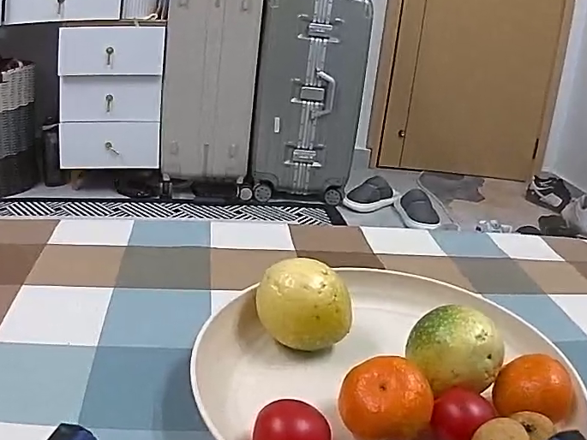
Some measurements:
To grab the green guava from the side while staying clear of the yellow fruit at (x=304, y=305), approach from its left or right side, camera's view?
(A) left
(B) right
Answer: (B) right
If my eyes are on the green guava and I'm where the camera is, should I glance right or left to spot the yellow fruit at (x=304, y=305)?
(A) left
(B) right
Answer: (A) left
